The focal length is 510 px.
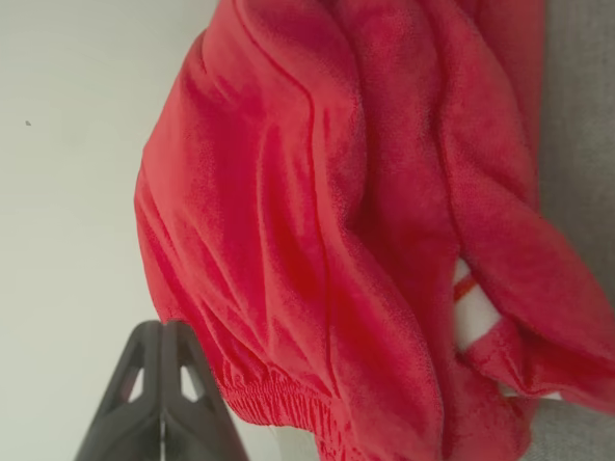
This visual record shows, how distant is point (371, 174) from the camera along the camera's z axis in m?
0.152

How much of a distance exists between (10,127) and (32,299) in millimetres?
178

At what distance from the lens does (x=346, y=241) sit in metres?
0.142

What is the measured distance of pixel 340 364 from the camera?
14.8cm

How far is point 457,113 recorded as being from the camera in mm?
150

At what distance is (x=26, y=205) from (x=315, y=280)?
426 mm

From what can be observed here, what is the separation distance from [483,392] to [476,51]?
9.5cm

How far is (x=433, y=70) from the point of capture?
15.0 cm

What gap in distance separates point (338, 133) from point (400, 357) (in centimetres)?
6.3

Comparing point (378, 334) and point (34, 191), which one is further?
point (34, 191)

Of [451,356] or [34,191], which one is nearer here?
[451,356]

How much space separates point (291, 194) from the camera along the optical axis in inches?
6.27

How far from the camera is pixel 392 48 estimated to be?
14.5 cm

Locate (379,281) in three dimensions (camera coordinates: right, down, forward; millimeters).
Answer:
(19, 14, 143)

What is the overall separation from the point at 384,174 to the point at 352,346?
0.048m

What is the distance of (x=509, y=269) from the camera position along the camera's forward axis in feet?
0.503

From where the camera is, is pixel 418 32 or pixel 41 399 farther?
pixel 41 399

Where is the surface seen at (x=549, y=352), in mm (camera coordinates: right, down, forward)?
(67, 35, 160)

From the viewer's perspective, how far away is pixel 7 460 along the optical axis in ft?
1.621

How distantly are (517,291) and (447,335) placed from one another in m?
0.022

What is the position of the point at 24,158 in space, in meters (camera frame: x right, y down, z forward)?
(-0.277, -0.075, 0.463)
